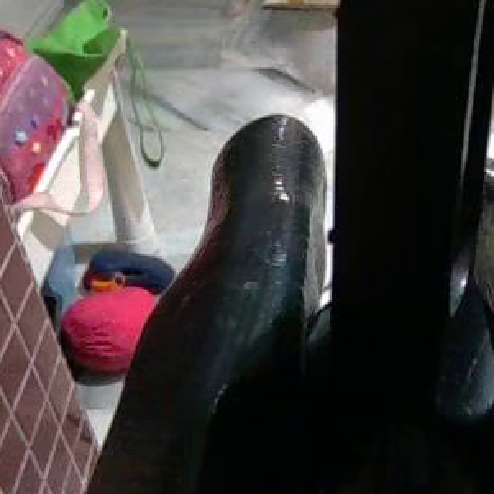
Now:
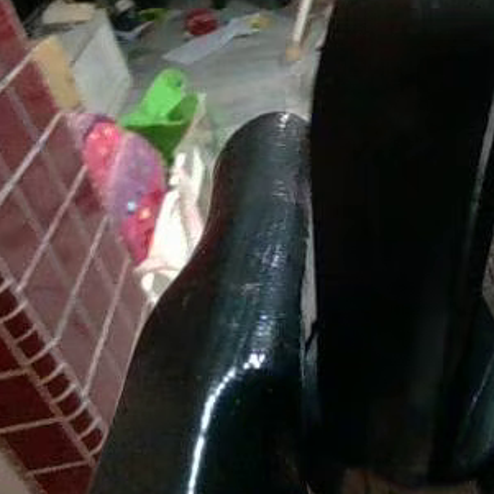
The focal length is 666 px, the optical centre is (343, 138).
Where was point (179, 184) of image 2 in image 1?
[82, 121]
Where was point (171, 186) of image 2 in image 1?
[73, 122]
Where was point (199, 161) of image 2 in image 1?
[112, 101]
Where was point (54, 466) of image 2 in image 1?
out of view
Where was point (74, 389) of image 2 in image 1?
out of view
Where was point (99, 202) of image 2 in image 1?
out of view
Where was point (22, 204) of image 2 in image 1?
out of view
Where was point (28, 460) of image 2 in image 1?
out of view
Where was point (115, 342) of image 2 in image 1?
out of view
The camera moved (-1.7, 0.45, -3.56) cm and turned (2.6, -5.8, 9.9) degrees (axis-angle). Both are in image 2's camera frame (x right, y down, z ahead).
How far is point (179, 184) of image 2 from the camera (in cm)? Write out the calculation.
Same point in image 1: (82, 121)
Lens distortion: small
Corrected for the turn = (82, 121) rotated by (-2.6, 5.8, -9.9) degrees = (160, 189)
Disparity in x = 160 - 179 = -19 px
Pixels from centre = 160 - 343 = -183 px
Depth = (focal length * move right - pixels from centre * move ahead) / disparity = (666 * (-1.7) - (-183) * (-3.56)) / (-19) = (-1132.2 - 651.48) / (-19) = -1783.68 / (-19) = 93.9 cm
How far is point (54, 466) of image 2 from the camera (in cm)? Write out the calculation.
Same point in image 1: out of view, so can't triangulate
Depth: about 47.2 cm
